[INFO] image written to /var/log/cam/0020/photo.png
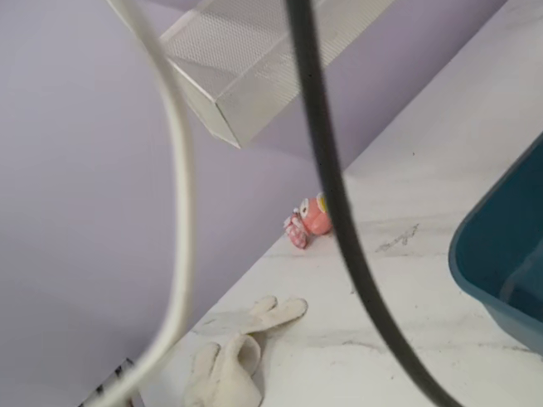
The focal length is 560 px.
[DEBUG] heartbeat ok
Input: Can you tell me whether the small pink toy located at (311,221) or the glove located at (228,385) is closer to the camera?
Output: Going with the glove.
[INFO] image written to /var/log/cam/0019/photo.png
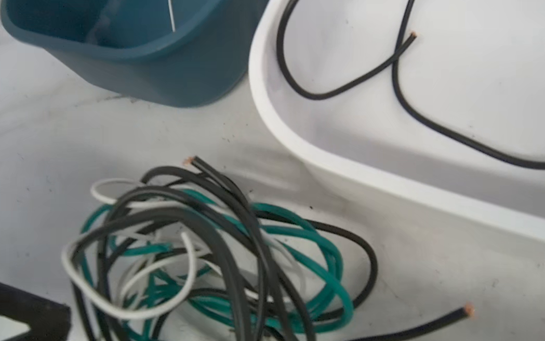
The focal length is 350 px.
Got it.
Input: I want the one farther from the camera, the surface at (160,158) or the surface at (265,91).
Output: Looks like the surface at (160,158).
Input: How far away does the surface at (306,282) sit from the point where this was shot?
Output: 167 millimetres.
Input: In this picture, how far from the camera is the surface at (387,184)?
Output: Around 111 millimetres.
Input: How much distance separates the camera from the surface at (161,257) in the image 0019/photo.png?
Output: Close to 160 millimetres.
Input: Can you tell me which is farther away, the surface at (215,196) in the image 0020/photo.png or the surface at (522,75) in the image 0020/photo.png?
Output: The surface at (215,196) in the image 0020/photo.png lies farther out.
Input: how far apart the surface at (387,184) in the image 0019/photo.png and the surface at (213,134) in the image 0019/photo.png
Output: It comes to 126 millimetres.
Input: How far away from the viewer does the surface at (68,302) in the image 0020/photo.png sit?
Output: I'd estimate 655 millimetres.
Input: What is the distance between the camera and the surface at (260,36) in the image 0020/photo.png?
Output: The surface at (260,36) in the image 0020/photo.png sits about 639 millimetres away.
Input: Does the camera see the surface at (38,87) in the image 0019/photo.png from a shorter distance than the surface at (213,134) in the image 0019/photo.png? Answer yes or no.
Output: no
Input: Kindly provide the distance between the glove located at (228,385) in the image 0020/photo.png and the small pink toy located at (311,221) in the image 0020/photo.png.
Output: About 190 millimetres.
